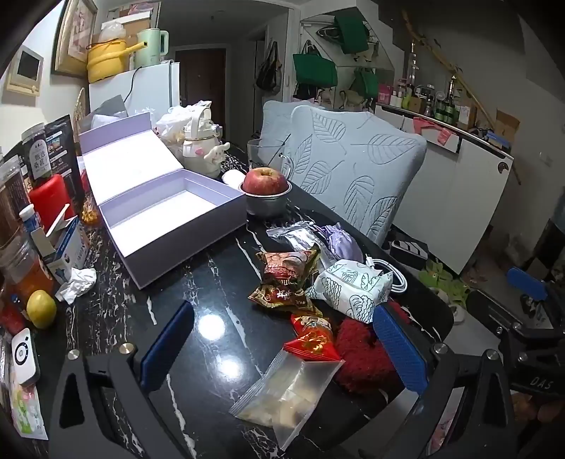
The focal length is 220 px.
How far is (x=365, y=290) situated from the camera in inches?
8.06

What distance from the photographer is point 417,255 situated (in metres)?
1.287

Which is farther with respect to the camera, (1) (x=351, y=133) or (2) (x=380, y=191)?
(1) (x=351, y=133)

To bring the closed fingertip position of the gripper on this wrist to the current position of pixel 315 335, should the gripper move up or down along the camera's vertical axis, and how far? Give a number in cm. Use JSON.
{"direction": "down", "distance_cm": 5.3}

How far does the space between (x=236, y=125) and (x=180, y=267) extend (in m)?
3.758

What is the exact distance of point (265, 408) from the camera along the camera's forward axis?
0.146 meters

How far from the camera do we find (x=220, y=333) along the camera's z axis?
0.218 m

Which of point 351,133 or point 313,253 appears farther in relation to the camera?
point 351,133

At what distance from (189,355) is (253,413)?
0.092m

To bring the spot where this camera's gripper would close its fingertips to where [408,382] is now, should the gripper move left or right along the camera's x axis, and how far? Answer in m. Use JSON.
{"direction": "right", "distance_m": 0.050}

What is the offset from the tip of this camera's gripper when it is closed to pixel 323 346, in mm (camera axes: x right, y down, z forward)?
(38, 61, 44)

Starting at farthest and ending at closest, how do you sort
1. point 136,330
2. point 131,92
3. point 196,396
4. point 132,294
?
1. point 131,92
2. point 132,294
3. point 136,330
4. point 196,396

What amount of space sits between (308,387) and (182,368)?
129 millimetres

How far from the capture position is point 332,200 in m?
0.566

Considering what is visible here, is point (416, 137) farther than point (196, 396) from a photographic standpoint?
Yes

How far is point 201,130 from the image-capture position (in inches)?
17.55

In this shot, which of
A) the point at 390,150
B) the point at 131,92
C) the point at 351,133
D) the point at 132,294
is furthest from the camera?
the point at 131,92

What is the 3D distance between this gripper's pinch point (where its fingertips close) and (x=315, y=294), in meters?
0.124

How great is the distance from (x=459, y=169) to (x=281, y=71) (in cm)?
184.5

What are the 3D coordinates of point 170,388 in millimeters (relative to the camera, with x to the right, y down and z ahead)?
(-110, 149, 156)

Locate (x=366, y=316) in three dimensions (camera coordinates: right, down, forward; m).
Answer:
(0.080, 0.074, 0.185)

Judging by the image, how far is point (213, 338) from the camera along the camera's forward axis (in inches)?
8.33

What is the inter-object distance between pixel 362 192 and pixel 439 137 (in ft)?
3.591

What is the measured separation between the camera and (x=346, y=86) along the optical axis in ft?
6.436

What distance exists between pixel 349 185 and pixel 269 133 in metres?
0.674

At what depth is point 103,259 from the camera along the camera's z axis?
0.286 metres

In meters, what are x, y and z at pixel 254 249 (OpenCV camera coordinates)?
(-0.042, 0.017, 0.335)
